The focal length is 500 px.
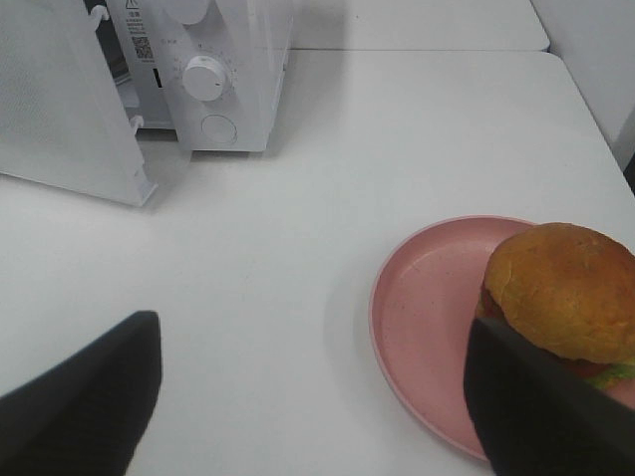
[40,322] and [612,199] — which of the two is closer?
[40,322]

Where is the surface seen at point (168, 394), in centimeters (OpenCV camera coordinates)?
(-10.7, 11.2, 36.5)

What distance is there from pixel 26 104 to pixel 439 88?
0.441m

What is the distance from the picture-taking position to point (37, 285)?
0.431 m

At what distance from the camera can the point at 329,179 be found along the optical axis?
50.9cm

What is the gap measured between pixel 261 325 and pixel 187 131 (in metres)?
0.225

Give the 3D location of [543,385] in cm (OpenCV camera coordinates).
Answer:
(3.9, 2.6, 8.8)

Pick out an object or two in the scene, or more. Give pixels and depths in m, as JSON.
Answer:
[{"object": "pink plate", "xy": [427, 297], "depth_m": 0.402}, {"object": "microwave", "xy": [214, 70], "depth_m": 0.439}, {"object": "burger", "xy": [563, 289], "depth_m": 0.282}]

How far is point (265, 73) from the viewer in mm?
496

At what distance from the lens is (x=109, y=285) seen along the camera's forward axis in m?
0.429

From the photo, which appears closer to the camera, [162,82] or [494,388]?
[494,388]

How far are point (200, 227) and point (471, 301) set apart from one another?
0.250 meters

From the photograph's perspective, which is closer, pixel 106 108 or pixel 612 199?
pixel 106 108

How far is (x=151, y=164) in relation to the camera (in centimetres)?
53.2

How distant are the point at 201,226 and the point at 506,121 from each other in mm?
355

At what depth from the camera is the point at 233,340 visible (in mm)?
391

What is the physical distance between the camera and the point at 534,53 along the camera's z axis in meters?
0.651

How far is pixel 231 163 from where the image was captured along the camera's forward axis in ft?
1.742
